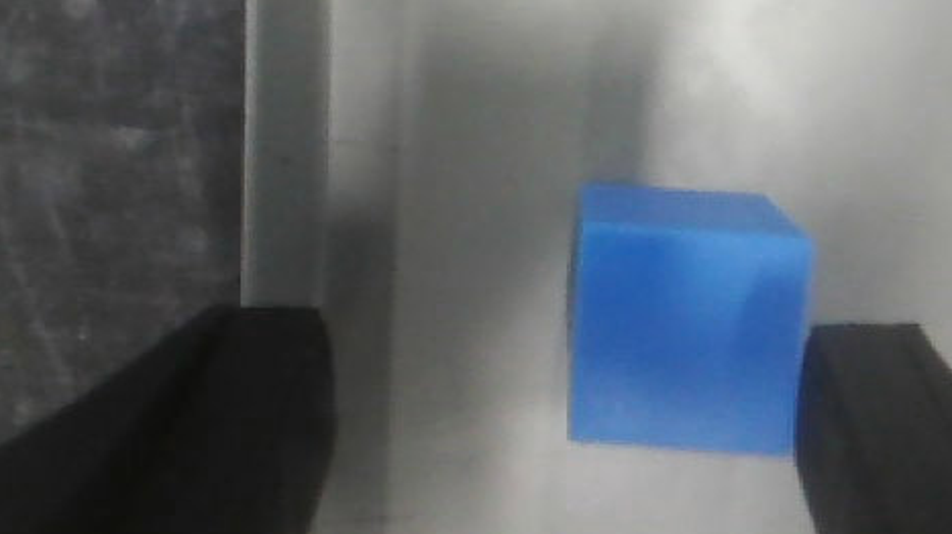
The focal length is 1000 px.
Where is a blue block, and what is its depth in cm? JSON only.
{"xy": [690, 316], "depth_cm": 14.6}
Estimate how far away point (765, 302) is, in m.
0.145
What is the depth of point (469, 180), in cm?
18.0
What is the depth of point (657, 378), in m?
0.147
